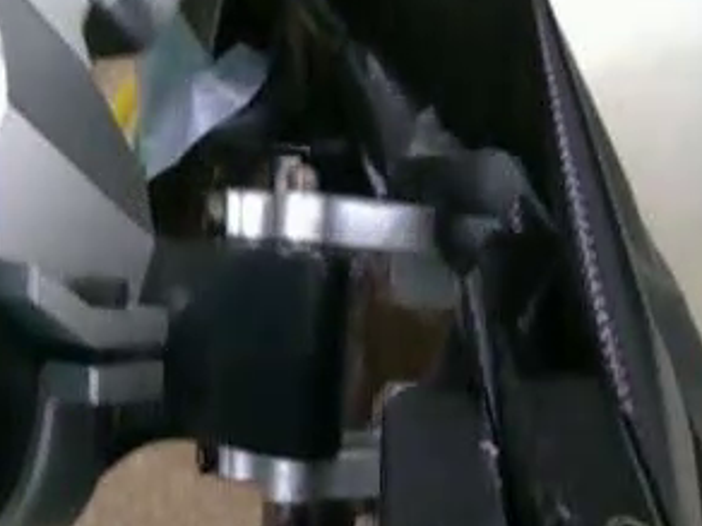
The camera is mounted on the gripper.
What's the straight distance from the point at (15, 140) over to the point at (106, 296), in centimeters? -> 2.1
If you stretched a string from the point at (3, 130) straight to the point at (145, 498), how long would it be, in centimeters? -> 39.9
What's the depth of the point at (484, 291) in this frame, in centimeters? -> 12.5
At what distance from the camera does the point at (30, 183) appear, in centimeters? -> 10.8
Distance from camera: which is greater, the point at (287, 354) or the point at (145, 498)? -> point at (145, 498)
How far from the camera would you say the point at (106, 296) is, in centimeters? -> 11.7
At what distance from the camera does the point at (15, 140) appear, in centimeters? -> 10.6
